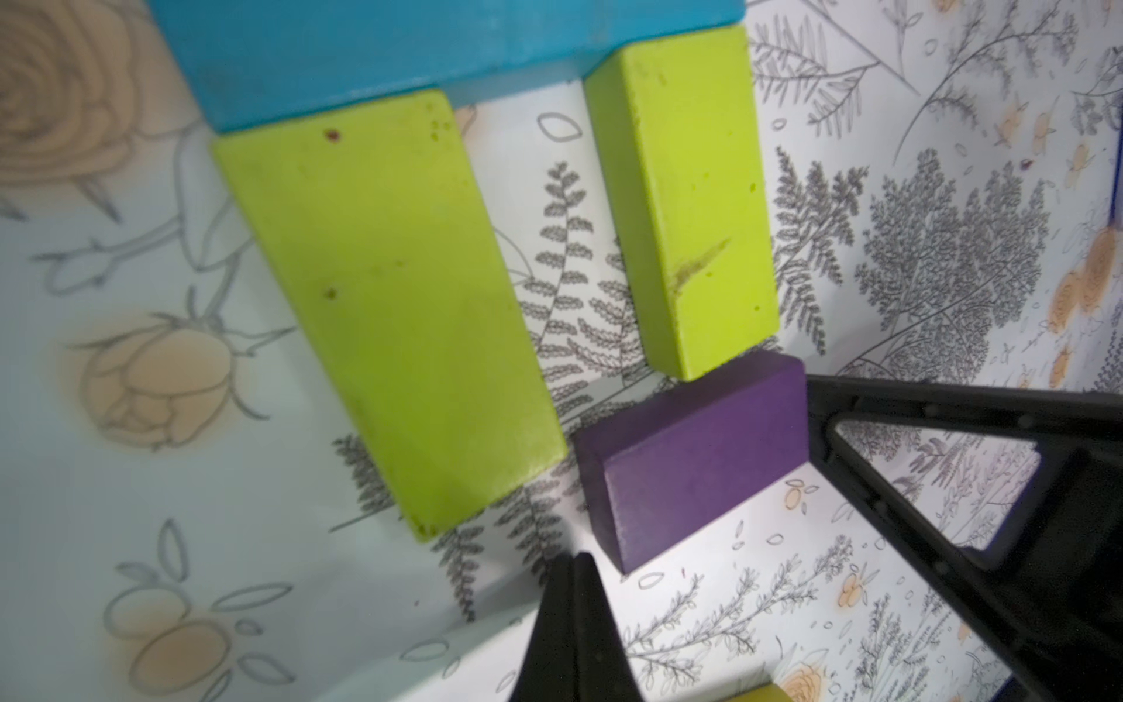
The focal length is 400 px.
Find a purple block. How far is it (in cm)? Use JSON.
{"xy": [692, 457], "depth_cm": 8.8}
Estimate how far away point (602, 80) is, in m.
0.07
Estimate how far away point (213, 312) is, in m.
0.06
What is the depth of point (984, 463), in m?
0.20
